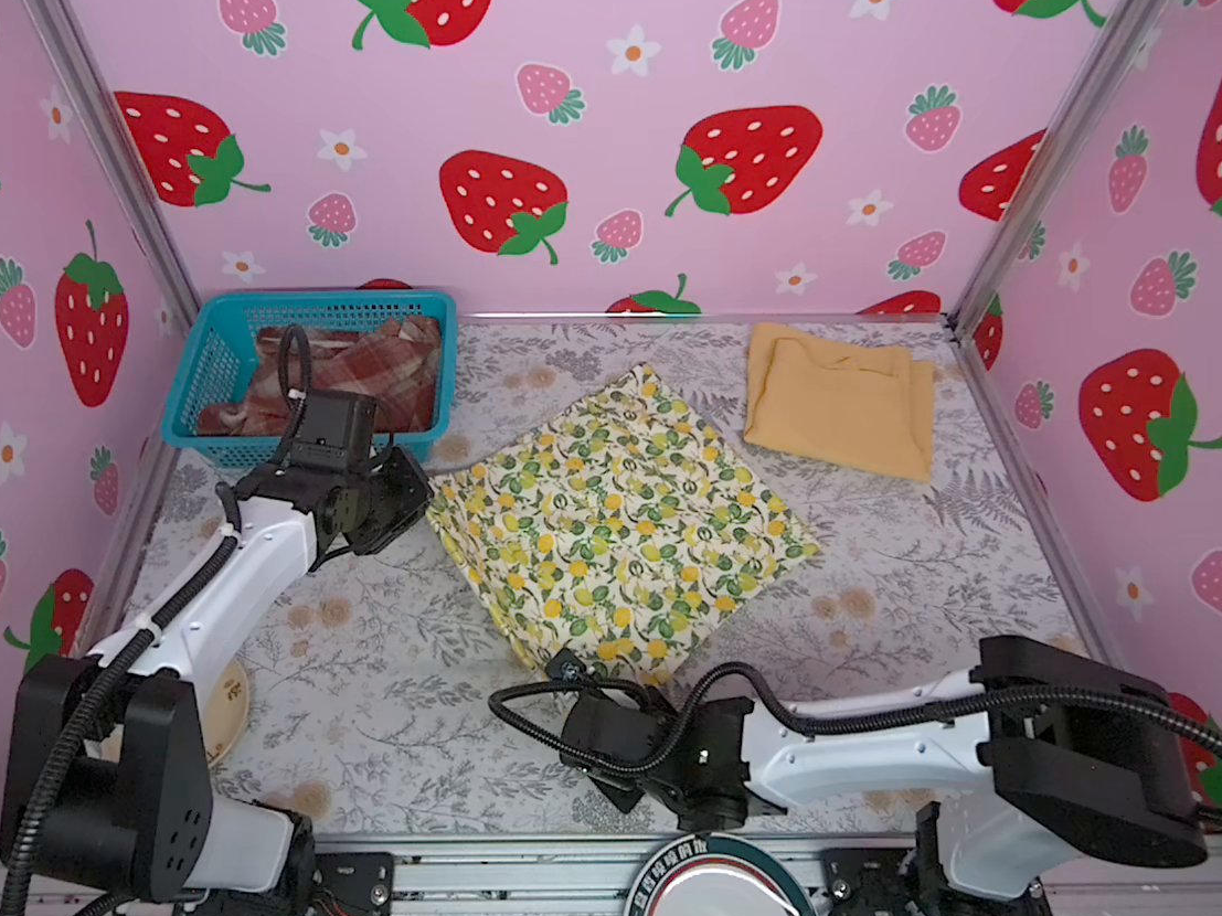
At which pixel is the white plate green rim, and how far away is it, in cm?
(713, 896), 74.7 cm
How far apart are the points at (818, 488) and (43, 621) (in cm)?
94.0
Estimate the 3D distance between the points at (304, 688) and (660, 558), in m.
0.433
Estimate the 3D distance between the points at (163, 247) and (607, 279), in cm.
63.7
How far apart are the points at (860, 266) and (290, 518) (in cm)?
95.1
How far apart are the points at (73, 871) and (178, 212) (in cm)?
89.2
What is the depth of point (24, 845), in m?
0.364
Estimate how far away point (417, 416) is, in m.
1.093
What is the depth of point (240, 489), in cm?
61.5
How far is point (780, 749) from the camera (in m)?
0.554
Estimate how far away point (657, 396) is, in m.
1.142
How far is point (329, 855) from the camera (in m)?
0.771
